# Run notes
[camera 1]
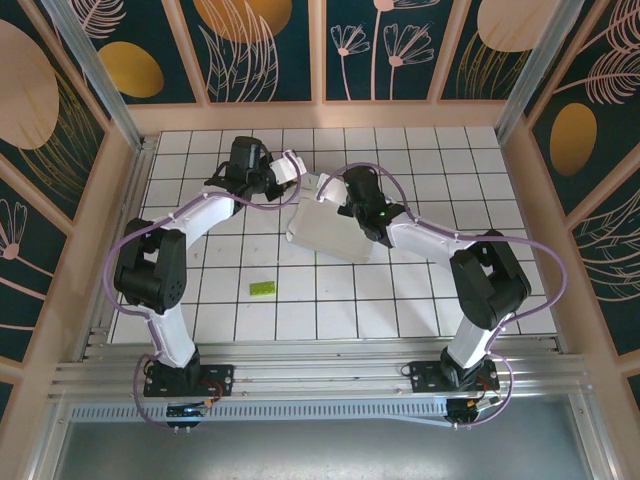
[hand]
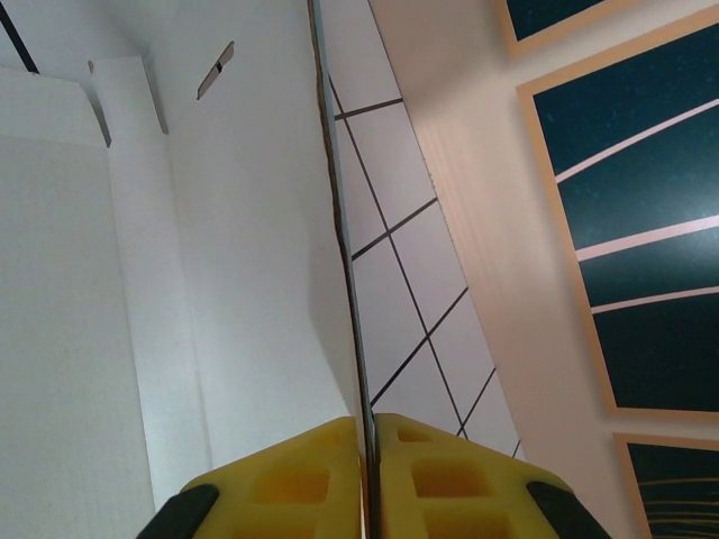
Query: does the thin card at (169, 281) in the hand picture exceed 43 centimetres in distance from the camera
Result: no
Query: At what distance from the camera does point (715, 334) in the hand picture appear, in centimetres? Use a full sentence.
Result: The distance between the lens and point (715, 334) in the hand picture is 35.9 centimetres.
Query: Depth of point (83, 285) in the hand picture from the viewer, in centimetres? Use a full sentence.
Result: Relative to the camera, point (83, 285) in the hand picture sits at a depth of 19.2 centimetres.
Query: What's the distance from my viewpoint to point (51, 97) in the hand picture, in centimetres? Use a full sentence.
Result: From where the picture was taken, point (51, 97) in the hand picture is about 19.2 centimetres away.
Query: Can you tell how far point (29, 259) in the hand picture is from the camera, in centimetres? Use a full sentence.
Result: From where the picture was taken, point (29, 259) in the hand picture is about 17.8 centimetres away.
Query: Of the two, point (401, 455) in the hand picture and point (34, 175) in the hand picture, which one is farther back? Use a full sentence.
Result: For point (401, 455) in the hand picture versus point (34, 175) in the hand picture, the deeper object is point (34, 175) in the hand picture.
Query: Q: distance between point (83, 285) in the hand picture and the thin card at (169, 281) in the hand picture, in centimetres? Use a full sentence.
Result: As the crow flies, point (83, 285) in the hand picture to the thin card at (169, 281) in the hand picture is 3.5 centimetres.
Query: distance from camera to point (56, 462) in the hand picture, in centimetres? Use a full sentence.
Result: Measured from the camera, point (56, 462) in the hand picture is 17.6 centimetres away.
